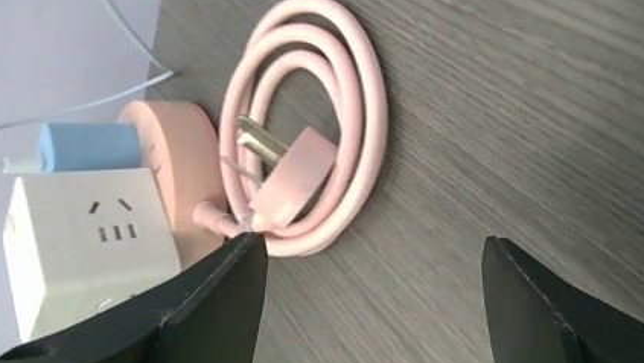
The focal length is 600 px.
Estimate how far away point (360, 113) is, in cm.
20.4
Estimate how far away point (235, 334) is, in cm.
12.0
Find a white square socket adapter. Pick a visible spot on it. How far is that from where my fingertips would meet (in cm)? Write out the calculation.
Where the fingertips would meet: at (371, 248), depth ≈ 14.9 cm
White square socket adapter: at (87, 241), depth ≈ 25.7 cm
Forward = object depth − fingertip depth = 25.7 − 14.9 = 10.8 cm
Right of the fingertips ≈ -12.5 cm
Down from the fingertips ≈ 1.0 cm
Straight-line distance = √(forward² + right² + down²) = √(10.8² + (-12.5)² + 1.0²) = 16.5 cm
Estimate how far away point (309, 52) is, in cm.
22.8
